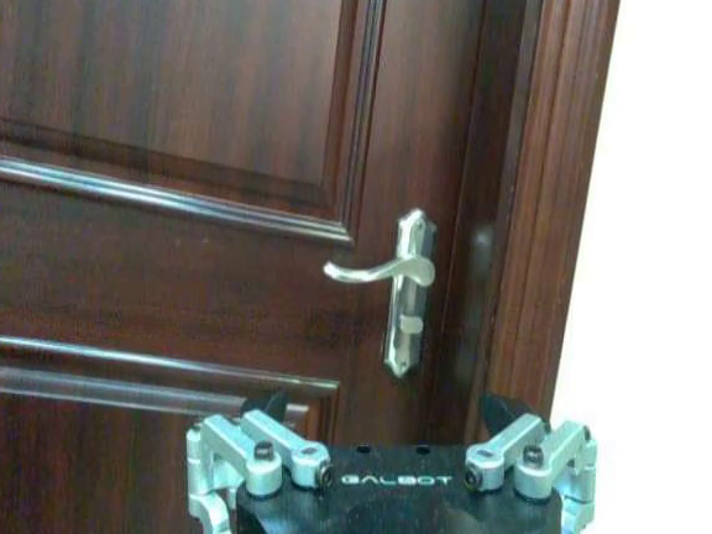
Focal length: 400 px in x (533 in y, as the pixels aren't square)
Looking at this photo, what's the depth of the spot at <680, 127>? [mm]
Approximately 382 mm.
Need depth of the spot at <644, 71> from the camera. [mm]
Approximately 372 mm.
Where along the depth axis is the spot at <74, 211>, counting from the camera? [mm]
Approximately 411 mm.
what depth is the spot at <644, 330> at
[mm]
Approximately 397 mm.
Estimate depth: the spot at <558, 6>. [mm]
Approximately 344 mm.
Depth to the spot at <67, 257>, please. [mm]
Approximately 415 mm.
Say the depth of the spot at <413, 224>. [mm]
Approximately 446 mm.
